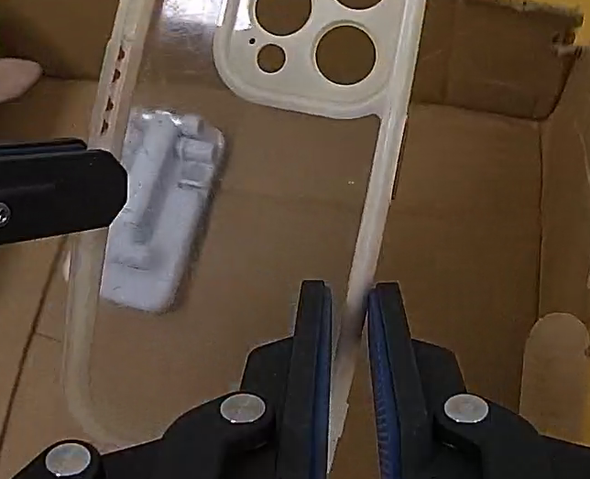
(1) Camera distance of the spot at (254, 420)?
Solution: 0.080 m
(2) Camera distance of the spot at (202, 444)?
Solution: 0.075 m
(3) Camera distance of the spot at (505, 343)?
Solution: 0.247 m
